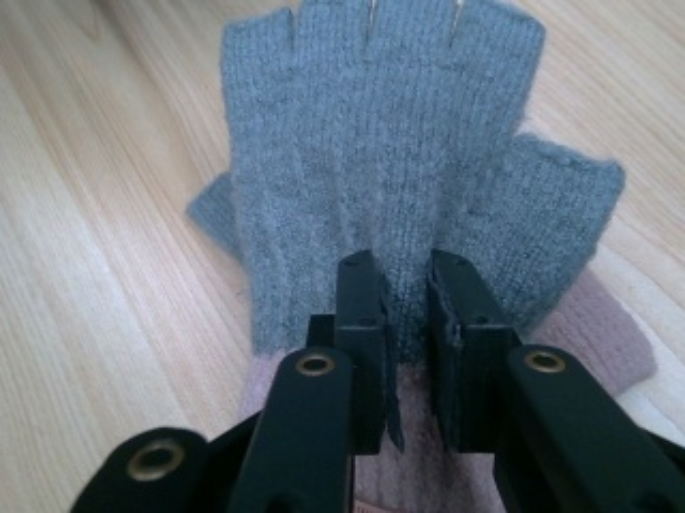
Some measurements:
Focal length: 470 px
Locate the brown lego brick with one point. I can't tell, because I don't see any brown lego brick.
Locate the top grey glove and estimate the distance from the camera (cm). (379, 137), 11 centimeters
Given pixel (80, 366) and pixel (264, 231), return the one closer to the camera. pixel (264, 231)
